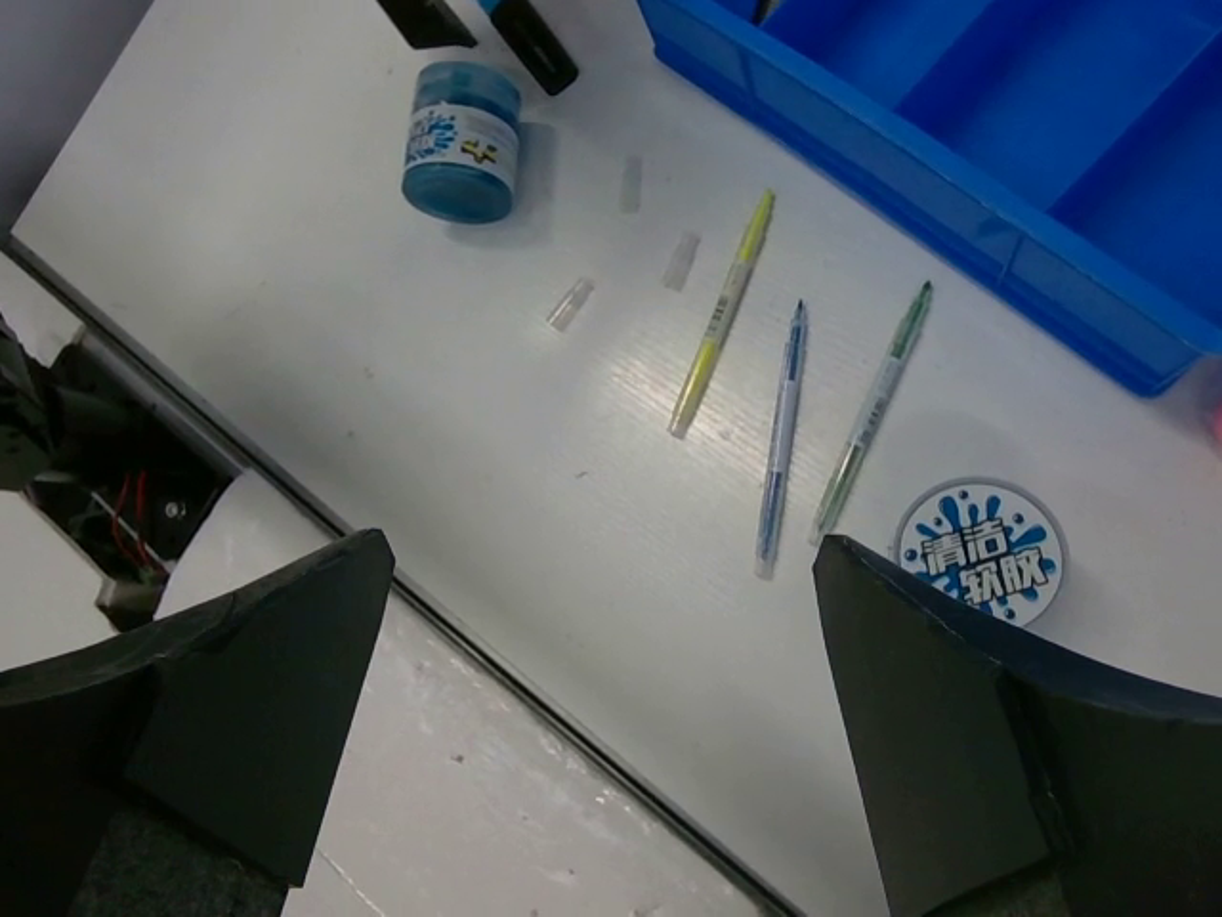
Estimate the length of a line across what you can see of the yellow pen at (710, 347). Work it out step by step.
True size: about 14.5 cm
Endpoints: (675, 436), (773, 191)
Size in pixels = sqrt((773 - 675)^2 + (436 - 191)^2) = 264 px
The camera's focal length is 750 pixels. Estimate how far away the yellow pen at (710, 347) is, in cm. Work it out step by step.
Distance from the camera = focal length * true size / size in pixels = 750 * 14.5 / 264 = 41.2 cm
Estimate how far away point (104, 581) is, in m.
0.516
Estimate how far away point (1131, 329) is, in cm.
30.4
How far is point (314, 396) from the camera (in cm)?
48.7
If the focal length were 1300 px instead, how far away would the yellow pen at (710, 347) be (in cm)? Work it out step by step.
Distance from the camera = focal length * true size / size in pixels = 1300 * 14.5 / 264 = 71.4 cm
